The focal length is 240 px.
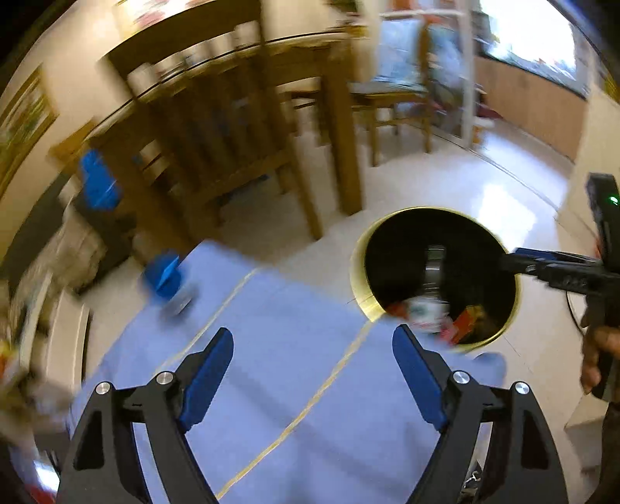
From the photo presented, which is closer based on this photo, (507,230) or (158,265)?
(158,265)

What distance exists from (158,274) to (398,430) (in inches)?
12.04

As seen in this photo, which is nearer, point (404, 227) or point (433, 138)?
point (404, 227)

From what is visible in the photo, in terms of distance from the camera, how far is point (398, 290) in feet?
1.498

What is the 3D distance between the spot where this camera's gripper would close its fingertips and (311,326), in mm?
105

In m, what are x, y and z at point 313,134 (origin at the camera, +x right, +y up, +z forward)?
(0.008, 1.096, 1.743)

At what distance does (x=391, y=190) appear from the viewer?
108.6 cm

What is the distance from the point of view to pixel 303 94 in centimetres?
135.9

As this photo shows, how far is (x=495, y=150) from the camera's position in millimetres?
1226

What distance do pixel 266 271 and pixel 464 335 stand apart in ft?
1.166

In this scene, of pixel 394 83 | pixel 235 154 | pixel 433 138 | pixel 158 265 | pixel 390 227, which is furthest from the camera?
pixel 433 138

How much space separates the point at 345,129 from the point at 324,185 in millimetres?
502

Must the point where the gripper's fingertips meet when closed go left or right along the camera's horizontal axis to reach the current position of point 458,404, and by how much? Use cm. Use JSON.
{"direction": "right", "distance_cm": 4.6}

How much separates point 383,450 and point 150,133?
2.501ft

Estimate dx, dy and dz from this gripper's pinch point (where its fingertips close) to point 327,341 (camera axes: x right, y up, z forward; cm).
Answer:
(1.4, -3.5, 8.9)

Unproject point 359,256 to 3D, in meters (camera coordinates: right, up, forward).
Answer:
(0.062, 0.015, 0.312)

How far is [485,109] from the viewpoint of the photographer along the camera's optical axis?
0.991 metres

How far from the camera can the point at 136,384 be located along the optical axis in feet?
0.708

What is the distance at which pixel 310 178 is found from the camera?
1291mm

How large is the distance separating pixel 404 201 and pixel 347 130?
1.505 ft

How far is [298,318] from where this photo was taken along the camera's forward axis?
242 mm

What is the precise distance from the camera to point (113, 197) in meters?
0.768

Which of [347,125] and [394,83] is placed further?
[394,83]

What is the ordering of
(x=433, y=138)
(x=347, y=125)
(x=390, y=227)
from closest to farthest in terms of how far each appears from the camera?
(x=390, y=227)
(x=347, y=125)
(x=433, y=138)

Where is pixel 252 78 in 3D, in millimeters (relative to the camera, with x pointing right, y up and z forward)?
(-159, 500, 467)

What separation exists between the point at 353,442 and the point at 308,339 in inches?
4.27

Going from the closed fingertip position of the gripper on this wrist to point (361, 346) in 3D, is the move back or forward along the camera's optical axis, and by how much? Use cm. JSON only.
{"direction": "forward", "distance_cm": 7.9}
